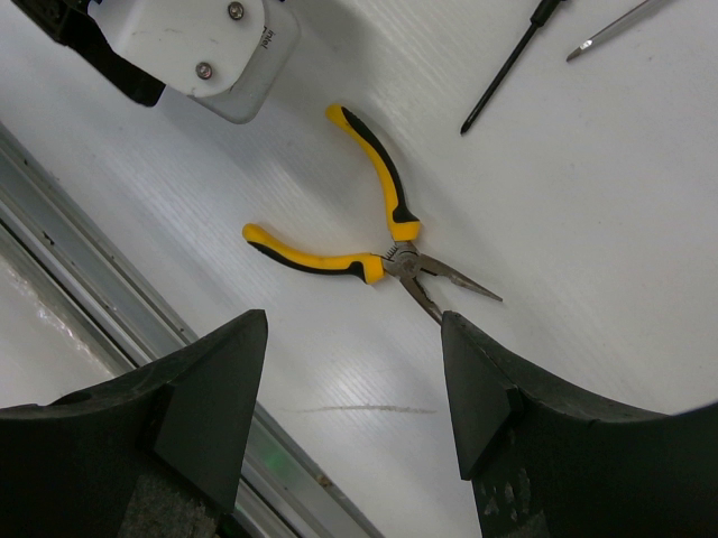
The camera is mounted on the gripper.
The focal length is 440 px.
Input: If a printed copy of the photo were rotated by 180 degrees once, where would the metal rail seen at 101,235 be, left or right?
Output: right
Input: Which way do you tap the yellow-handled pliers seen at 406,262, left or right in this view, to open the gap between it and the metal rail seen at 101,235?
Output: right
